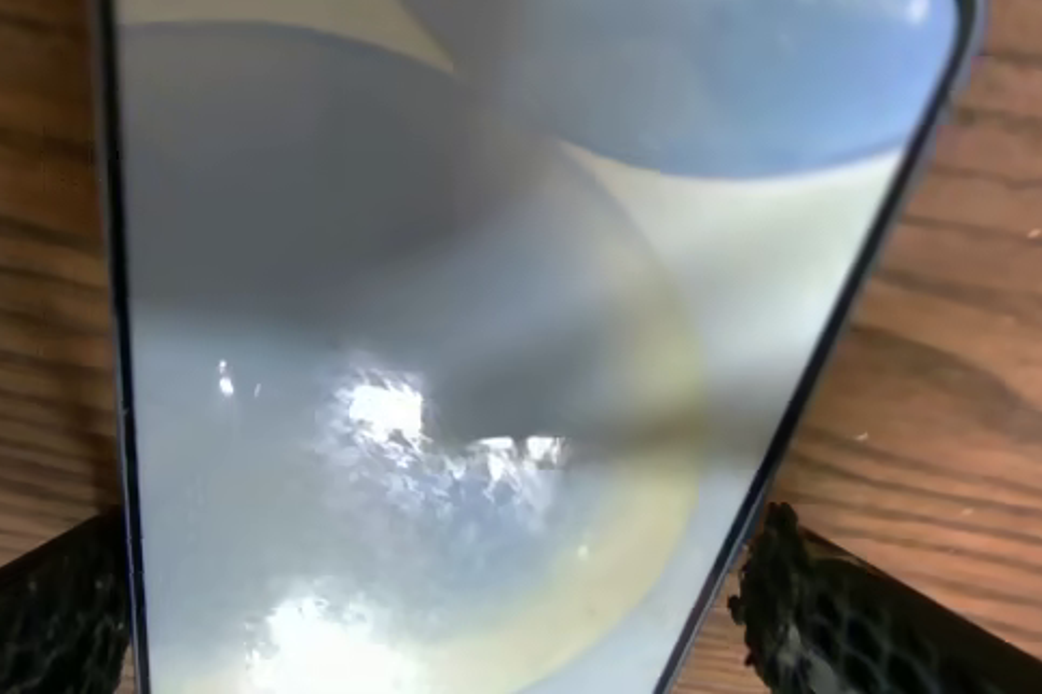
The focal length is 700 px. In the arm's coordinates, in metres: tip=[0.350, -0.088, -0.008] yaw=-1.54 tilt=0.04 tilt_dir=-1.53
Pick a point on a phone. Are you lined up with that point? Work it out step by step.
Phone: at (512, 147)
Where the gripper would land: (448, 554)
Gap right in the image ≈ 0.006 m
Gap up in the image ≈ 0.057 m
Image right, in the arm's axes = (cos(yaw), sin(yaw)) = (cos(-1.54), sin(-1.54)) = (0.031, -1.000)
Image up, in the arm's axes = (-sin(yaw), cos(yaw)) = (1.000, 0.031)
Move = gap right × image right + gap up × image up = 0.006 × (0.031, -1.000) + 0.057 × (1.000, 0.031) = (0.057, -0.004) m
New position = tip + move = (0.350, -0.088) + (0.057, -0.004) = (0.407, -0.092) m
Distance to move = √(0.057² + (-0.004)²) = 0.057 m
Lined up (within 0.02 m)? 0.057 ≥ 0.02, so no
